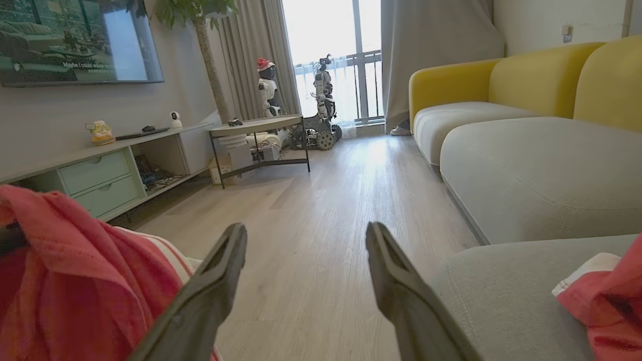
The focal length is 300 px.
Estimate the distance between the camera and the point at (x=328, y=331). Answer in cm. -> 82
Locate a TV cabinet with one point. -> (x=98, y=177)
